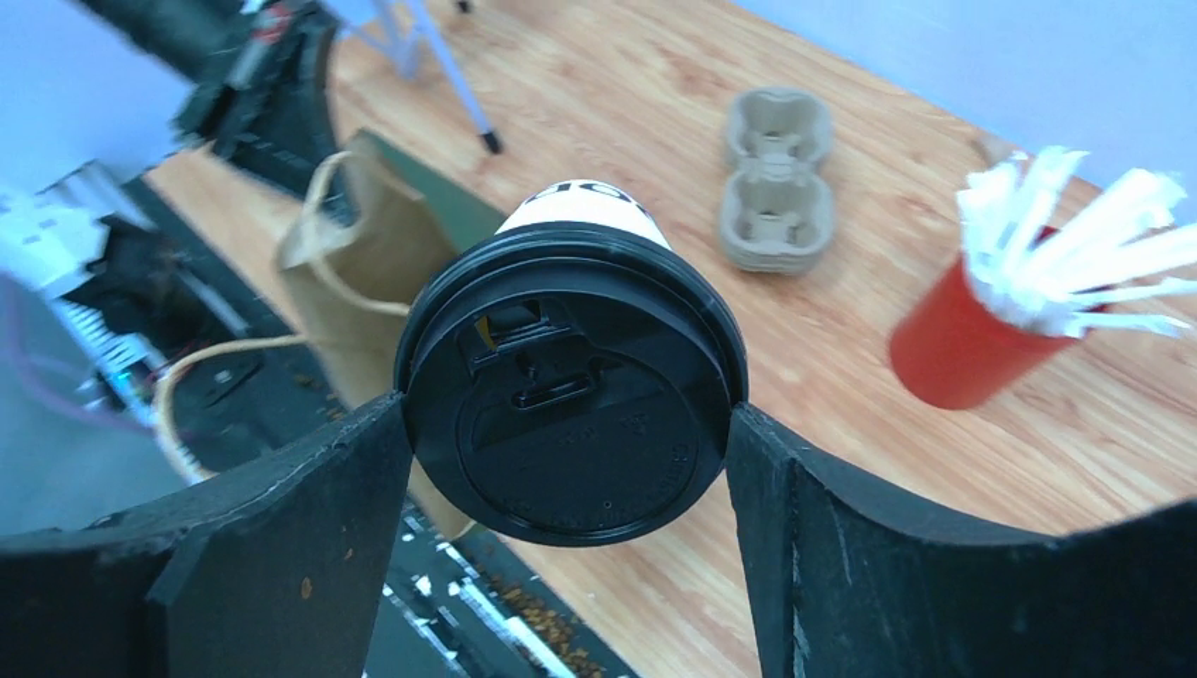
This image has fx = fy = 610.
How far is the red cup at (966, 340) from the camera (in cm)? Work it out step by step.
Real size: about 9.5 cm
Endpoints: (922, 299), (1011, 381)
Size in the image = sqrt((1011 - 922)^2 + (381 - 299)^2) = 121 px
Distance = focal length * real size / size in the image = 610 * 9.5 / 121 = 47.9 cm
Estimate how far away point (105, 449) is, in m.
0.591
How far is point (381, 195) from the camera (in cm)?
38.0
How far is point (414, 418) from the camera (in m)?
0.139
